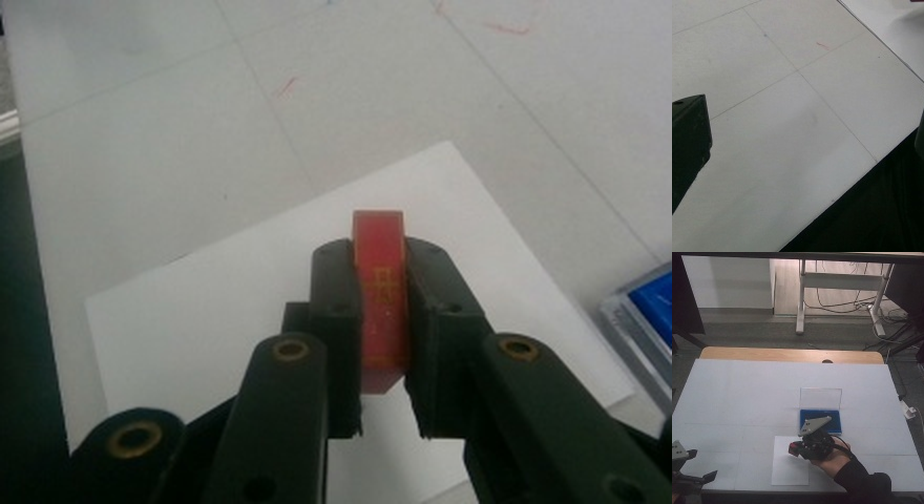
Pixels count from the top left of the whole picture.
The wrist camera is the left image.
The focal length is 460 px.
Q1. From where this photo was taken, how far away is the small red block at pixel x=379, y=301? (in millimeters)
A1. 93 millimeters

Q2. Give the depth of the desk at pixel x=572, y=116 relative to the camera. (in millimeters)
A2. 179 millimeters

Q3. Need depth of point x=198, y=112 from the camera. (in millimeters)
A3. 199 millimeters

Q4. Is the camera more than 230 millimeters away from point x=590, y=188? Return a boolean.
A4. false

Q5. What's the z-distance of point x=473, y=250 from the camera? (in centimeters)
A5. 15.7 centimeters

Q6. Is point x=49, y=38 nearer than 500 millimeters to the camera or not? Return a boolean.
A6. true

